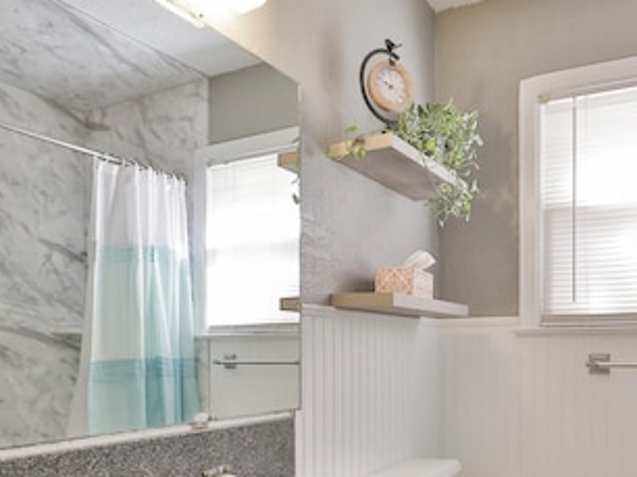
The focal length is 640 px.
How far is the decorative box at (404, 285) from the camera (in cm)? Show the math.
Edge pixels: (374, 278), (434, 285)
Real size: about 19.2 cm
Apparent size = sqrt((434 - 374)^2 + (285 - 278)^2) = 60 px
Depth = focal length * real size / apparent size = 640 * 19.2 / 60 = 204.8 cm
